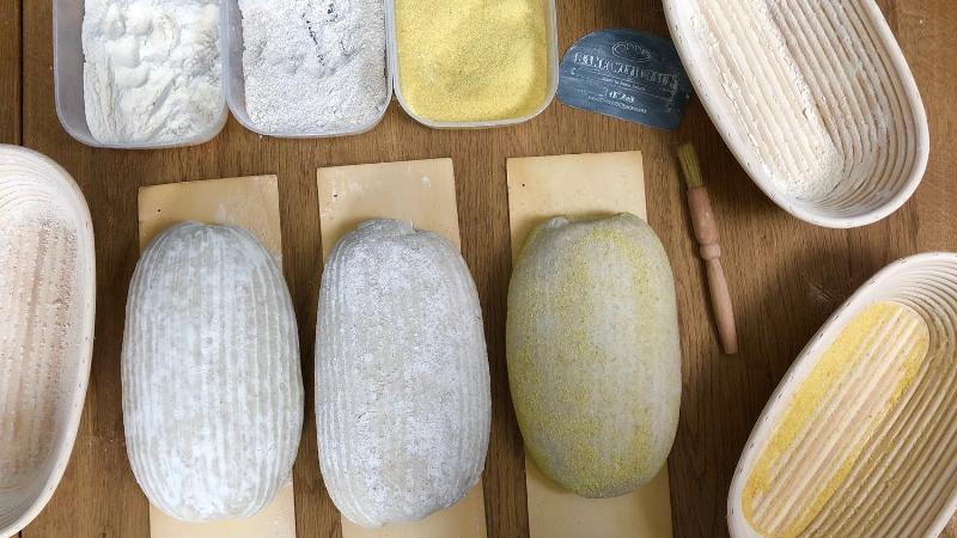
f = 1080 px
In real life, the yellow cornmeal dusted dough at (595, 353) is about twenty-two centimetres long.
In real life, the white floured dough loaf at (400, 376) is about twenty-four centimetres long.
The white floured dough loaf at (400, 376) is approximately fourteen centimetres in width.
